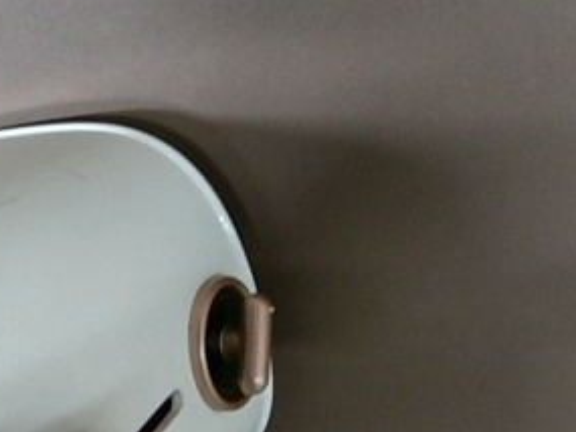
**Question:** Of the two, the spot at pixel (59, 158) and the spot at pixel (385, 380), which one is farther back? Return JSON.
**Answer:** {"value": "spot at pixel (385, 380)"}

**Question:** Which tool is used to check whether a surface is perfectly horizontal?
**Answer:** A spirit level

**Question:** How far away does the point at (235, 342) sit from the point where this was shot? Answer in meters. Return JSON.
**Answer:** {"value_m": 0.227}

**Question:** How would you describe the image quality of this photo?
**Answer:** Slightly soft and grainy

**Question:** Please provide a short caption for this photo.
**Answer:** Pale rounded object with a copper-brown fitting

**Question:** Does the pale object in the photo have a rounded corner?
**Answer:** Yes, it does.

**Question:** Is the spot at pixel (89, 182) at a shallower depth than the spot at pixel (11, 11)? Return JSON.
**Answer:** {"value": true}

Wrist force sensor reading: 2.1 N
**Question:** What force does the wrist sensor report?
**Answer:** The wrist sensor reports a force of 2.1 N.

